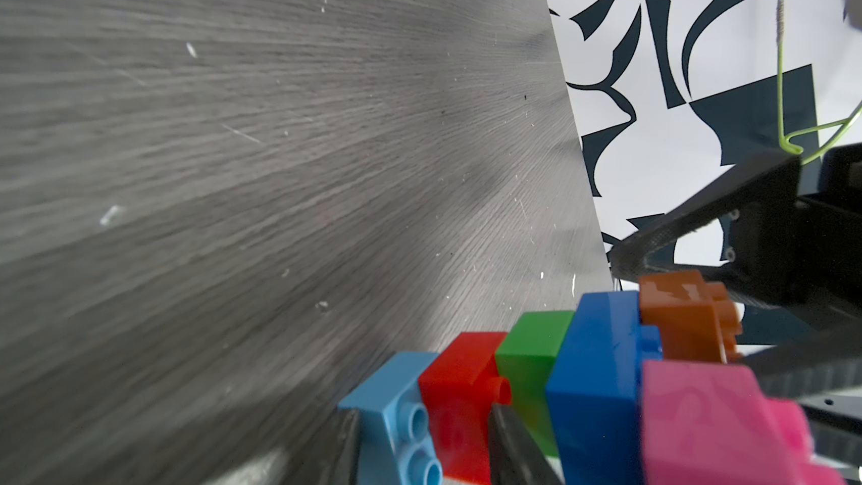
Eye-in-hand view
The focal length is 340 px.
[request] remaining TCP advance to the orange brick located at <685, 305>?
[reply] About 1.7 centimeters.
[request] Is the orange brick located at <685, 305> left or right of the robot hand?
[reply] Right.
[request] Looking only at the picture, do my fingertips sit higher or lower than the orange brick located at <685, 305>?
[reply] Lower.
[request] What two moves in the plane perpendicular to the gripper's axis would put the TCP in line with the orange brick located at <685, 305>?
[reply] 7.9 centimeters right, 2.8 centimeters up.
